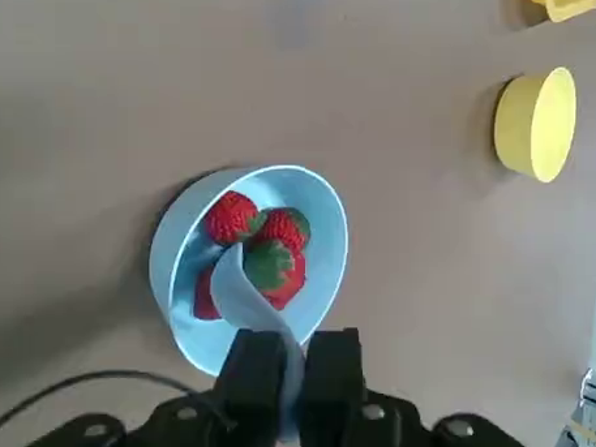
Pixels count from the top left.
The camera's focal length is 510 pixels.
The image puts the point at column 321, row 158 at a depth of thirty-five centimetres.
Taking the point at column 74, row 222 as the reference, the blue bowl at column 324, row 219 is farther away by six centimetres.
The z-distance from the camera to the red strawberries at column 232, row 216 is twenty-seven centimetres.
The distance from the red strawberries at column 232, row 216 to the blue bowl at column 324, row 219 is six centimetres.
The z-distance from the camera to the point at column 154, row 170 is twenty-seven centimetres.
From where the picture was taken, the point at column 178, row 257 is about twenty-five centimetres away.
